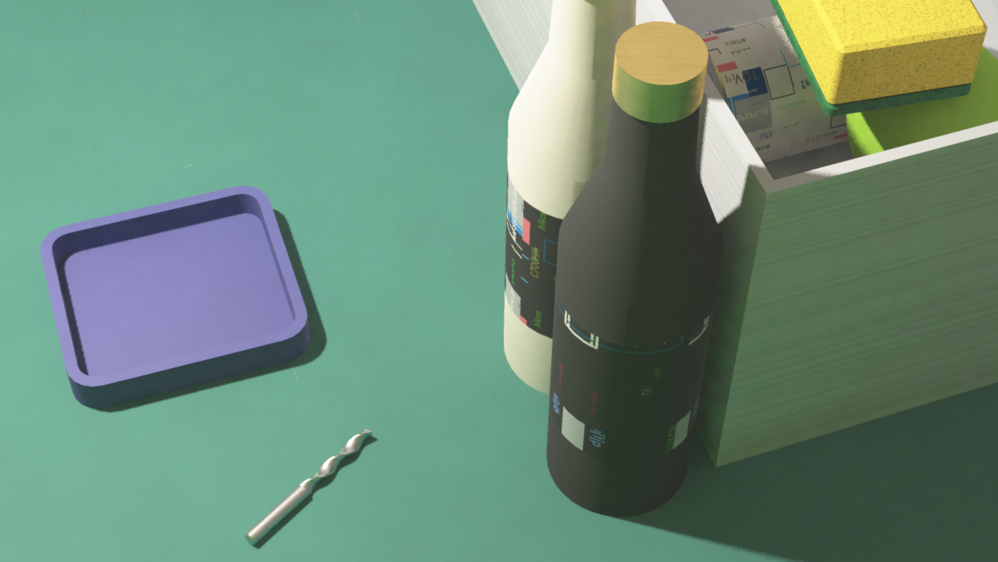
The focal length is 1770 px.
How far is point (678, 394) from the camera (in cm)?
67.2
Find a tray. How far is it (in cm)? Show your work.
Location: (173, 297)
Edge pixels: (56, 324), (291, 265)
Apparent size = sqrt((291 - 56)**2 + (324 - 265)**2) = 242 px
Real size ~ 10.5 cm
Distance from the camera = focal length * real size / apparent size = 1770 * 10.5 / 242 = 76.8 cm
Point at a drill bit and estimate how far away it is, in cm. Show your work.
Location: (303, 491)
Edge pixels: (247, 541), (369, 430)
Apparent size = sqrt((369 - 247)**2 + (541 - 430)**2) = 165 px
Real size ~ 7.1 cm
Distance from the camera = focal length * real size / apparent size = 1770 * 7.1 / 165 = 76.2 cm
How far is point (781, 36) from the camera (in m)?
0.814
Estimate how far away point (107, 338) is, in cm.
78.1
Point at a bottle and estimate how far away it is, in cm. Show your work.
Location: (636, 288)
Edge pixels: (557, 263), (719, 274)
Apparent size = sqrt((719 - 557)**2 + (274 - 263)**2) = 162 px
Real size ~ 5.8 cm
Distance from the camera = focal length * real size / apparent size = 1770 * 5.8 / 162 = 63.4 cm
